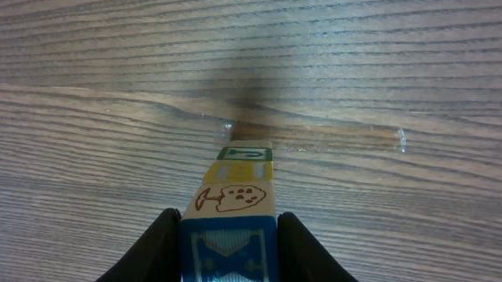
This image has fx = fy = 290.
range to the blue top cube from gripper tips: 19 mm
jaw tip to the tower distance: 10 mm
